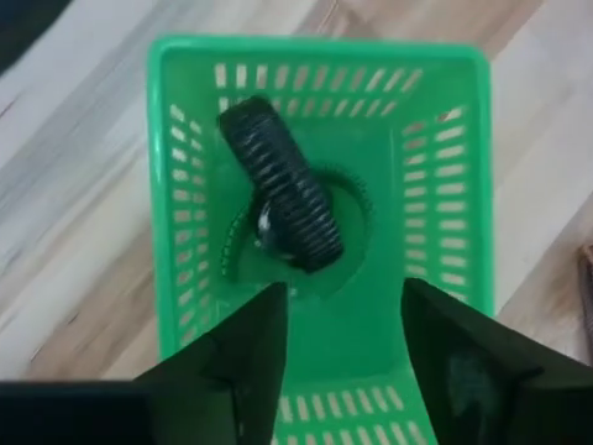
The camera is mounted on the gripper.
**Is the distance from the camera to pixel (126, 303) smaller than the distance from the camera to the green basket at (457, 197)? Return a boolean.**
False

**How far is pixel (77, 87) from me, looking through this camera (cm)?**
17.1 centimeters.

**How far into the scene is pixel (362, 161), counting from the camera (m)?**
0.186 meters.

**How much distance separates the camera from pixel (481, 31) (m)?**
0.194 meters.

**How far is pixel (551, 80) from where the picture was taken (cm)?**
20.0 centimeters.

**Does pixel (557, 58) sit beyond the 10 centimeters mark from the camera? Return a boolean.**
True

